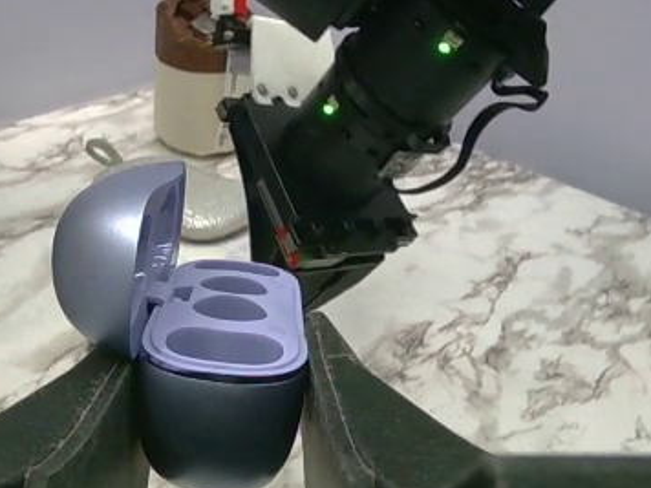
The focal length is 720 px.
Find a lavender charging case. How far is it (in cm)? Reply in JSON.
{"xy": [211, 333], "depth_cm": 11.8}
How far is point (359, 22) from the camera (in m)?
0.29
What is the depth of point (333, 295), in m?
0.38
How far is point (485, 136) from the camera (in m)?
0.81
